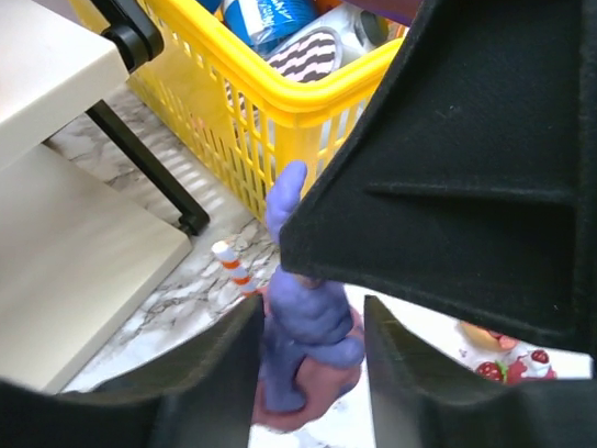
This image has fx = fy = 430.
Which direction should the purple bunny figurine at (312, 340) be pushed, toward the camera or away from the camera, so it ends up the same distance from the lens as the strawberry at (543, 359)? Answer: away from the camera
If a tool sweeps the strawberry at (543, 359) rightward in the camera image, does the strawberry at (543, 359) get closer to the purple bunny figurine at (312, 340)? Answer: no
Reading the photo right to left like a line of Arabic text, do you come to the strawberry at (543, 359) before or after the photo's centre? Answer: before
